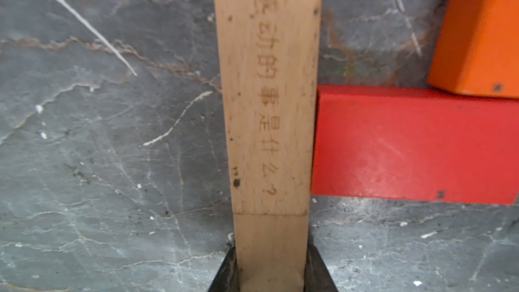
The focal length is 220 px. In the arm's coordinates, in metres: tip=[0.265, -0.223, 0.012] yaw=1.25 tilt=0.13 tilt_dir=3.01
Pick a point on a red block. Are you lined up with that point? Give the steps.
Red block: pixel (405, 143)
Spot straight below the gripper: (273, 263)
Offset right in the picture ≈ 0.036 m
Offset up in the picture ≈ 0.057 m
Picture right, in the arm's axes = (cos(yaw), sin(yaw)) = (cos(1.25), sin(1.25)) = (0.315, 0.949)
Picture up, in the arm's axes = (-sin(yaw), cos(yaw)) = (-0.949, 0.315)
Move = offset right × picture right + offset up × picture up = 0.036 × (0.315, 0.949) + 0.057 × (-0.949, 0.315) = (-0.043, 0.052) m
New position = tip + move = (0.265, -0.223) + (-0.043, 0.052) = (0.222, -0.171) m
Length of the move = √((-0.043)² + 0.052²) = 0.067 m
Lined up (within 0.02 m)? 0.067 ≥ 0.02, so no
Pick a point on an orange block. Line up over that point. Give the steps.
Orange block: pixel (514, 47)
Spot straight below the gripper: (273, 263)
Offset right in the picture ≈ 0.057 m
Offset up in the picture ≈ 0.080 m
Picture right, in the arm's axes = (cos(yaw), sin(yaw)) = (cos(1.25), sin(1.25)) = (0.315, 0.949)
Picture up, in the arm's axes = (-sin(yaw), cos(yaw)) = (-0.949, 0.315)
Move = offset right × picture right + offset up × picture up = 0.057 × (0.315, 0.949) + 0.080 × (-0.949, 0.315) = (-0.058, 0.079) m
New position = tip + move = (0.265, -0.223) + (-0.058, 0.079) = (0.207, -0.144) m
Length of the move = √((-0.058)² + 0.079²) = 0.098 m
Lined up before the move (within 0.02 m)? 0.098 ≥ 0.02, so no
